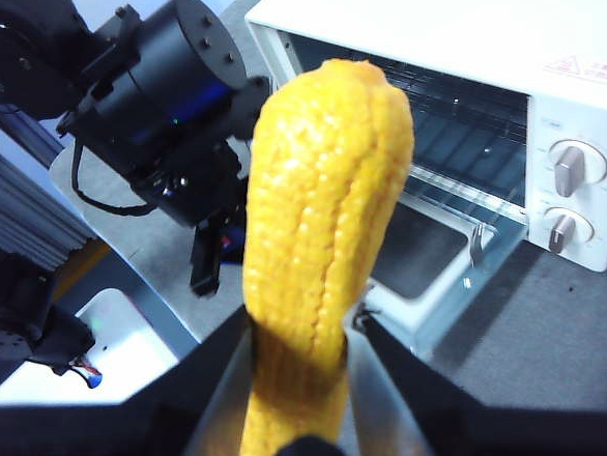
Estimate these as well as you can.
### What's the camera's distance to the spot at [326, 371]? Roughly is fine.
117 millimetres

### I want to know how far the spot at [553, 52] is from the spot at [500, 238]. Roughly is fine.
179 millimetres

### In terms of distance from the camera, by what margin does the spot at [229, 120] exceed the spot at [345, 377]? Roughly is fine.
166 millimetres

### Guess how far the spot at [368, 314] is from the lens. Roughly is fine.
122 millimetres

### how far away is the spot at [553, 52] from the camera in this shot
Roughly is fine.
302 millimetres

### what is distance of the spot at [479, 307] to the camera
Roughly is fine.
435 millimetres

### From the camera, how far is the spot at [500, 238]? Roughly is fine.
430 millimetres

